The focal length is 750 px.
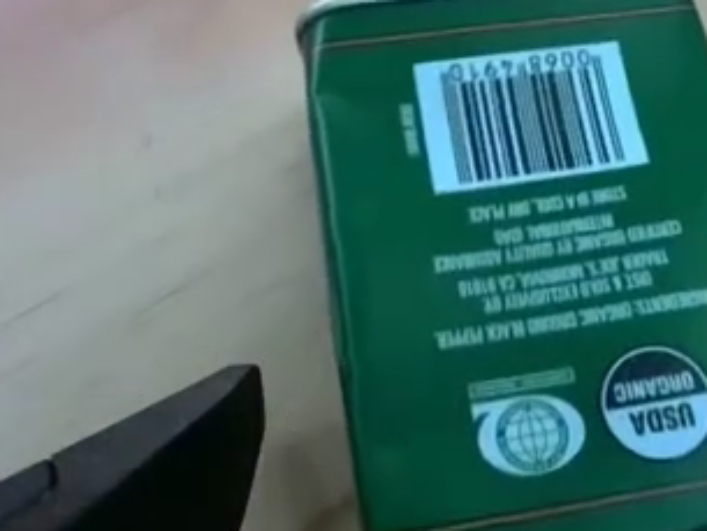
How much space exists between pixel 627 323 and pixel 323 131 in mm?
43

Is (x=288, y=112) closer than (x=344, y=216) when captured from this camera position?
No

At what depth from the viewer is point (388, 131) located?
9.3cm

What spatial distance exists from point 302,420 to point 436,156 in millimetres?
47

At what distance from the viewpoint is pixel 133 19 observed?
13.9 cm

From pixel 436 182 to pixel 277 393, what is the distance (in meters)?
0.045

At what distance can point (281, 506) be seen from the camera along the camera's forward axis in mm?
112

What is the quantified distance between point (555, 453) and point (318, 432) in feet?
0.144

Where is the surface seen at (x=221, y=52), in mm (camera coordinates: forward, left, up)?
(136, 23, 38)

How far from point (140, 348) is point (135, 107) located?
4.2 cm

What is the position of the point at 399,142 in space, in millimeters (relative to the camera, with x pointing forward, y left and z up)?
(92, -6, 15)

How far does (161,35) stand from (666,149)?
0.091 m

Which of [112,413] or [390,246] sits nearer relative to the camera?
[390,246]

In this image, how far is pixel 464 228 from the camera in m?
0.089

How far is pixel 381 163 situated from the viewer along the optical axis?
9.2cm

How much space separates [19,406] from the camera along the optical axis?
11.9 cm

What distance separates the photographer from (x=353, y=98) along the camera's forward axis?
0.309 feet

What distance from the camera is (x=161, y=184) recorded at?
129 mm

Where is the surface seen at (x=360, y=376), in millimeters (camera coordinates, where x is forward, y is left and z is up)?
(84, -1, -12)

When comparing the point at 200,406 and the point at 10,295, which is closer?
the point at 200,406

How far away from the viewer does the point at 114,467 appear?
0.252 ft
